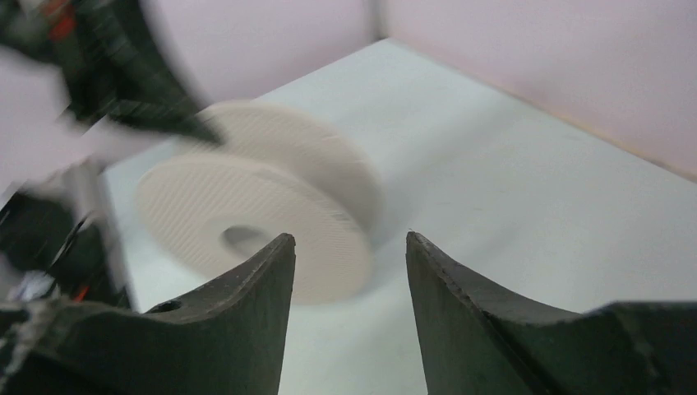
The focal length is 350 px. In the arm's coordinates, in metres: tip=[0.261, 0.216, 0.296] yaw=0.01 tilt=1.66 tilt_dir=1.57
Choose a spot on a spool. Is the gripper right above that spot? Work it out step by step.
Spool: at (286, 181)
Spot straight below the gripper: below the picture
Error right in the picture ≈ -0.046 m
Error up in the picture ≈ 0.074 m
Picture right, in the arm's axes = (cos(yaw), sin(yaw)) = (cos(0.01), sin(0.01)) = (1.000, 0.010)
Picture up, in the arm's axes = (-sin(yaw), cos(yaw)) = (-0.010, 1.000)
Move = error right × picture right + error up × picture up = -0.046 × (1.000, 0.010) + 0.074 × (-0.010, 1.000) = (-0.047, 0.074) m
Goal = tip + move = (0.261, 0.216) + (-0.047, 0.074) = (0.214, 0.290) m
Length of the move = √((-0.047)² + 0.074²) = 0.088 m
Lined up (within 0.02 m)? 0.088 ≥ 0.02, so no
